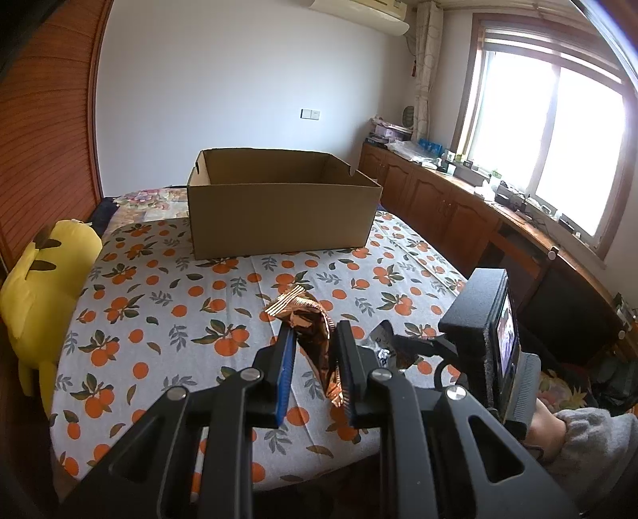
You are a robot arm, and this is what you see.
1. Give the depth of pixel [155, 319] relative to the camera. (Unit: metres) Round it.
about 0.25 metres
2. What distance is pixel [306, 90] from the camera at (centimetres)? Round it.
about 171 centimetres
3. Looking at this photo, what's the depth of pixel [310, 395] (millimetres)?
about 218 millimetres
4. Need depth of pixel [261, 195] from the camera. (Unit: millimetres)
about 321 millimetres
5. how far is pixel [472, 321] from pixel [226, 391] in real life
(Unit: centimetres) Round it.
about 13 centimetres
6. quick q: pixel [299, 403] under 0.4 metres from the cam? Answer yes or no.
yes
